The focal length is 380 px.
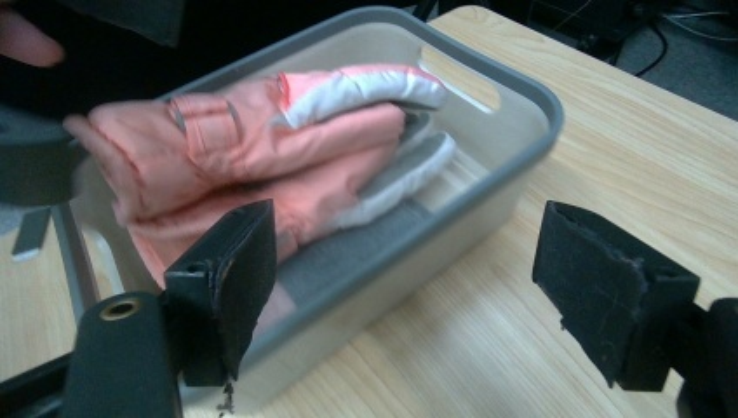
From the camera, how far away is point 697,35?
134.4 centimetres

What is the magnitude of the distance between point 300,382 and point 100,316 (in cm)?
18.3

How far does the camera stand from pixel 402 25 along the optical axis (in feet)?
0.95

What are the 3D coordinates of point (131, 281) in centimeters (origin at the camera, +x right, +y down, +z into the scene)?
(-14.3, 4.4, 22.7)

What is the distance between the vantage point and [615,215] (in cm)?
26.9

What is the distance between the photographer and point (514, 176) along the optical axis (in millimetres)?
198

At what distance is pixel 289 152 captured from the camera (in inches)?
7.29

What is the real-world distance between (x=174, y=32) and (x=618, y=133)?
0.33 m

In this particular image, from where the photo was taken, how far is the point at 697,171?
0.28 metres

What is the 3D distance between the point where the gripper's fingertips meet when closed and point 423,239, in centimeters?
7.0

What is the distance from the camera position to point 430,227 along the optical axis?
17.8 centimetres

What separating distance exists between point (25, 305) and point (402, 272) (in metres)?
0.28

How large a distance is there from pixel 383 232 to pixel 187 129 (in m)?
0.15

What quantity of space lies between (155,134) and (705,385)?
0.592 feet

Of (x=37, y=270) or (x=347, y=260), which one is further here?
(x=37, y=270)

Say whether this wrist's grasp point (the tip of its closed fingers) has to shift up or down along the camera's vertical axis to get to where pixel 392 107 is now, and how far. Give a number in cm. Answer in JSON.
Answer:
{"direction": "up", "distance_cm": 6.4}

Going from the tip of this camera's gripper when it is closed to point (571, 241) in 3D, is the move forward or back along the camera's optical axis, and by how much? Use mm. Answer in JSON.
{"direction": "back", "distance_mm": 29}

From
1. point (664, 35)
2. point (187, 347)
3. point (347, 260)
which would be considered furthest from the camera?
point (664, 35)

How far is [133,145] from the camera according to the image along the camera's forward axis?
0.484 feet

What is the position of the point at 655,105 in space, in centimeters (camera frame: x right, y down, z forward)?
(25.2, -9.1, 33.0)

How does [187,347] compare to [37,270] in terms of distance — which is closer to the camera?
[187,347]

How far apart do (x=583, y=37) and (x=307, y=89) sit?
4.613ft

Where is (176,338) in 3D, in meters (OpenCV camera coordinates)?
(-0.034, 0.023, 0.067)

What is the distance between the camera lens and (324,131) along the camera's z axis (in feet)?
0.64

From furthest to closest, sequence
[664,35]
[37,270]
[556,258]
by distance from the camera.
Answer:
1. [664,35]
2. [37,270]
3. [556,258]

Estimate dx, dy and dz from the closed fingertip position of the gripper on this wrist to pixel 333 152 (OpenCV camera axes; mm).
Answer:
(-27, -36, 88)
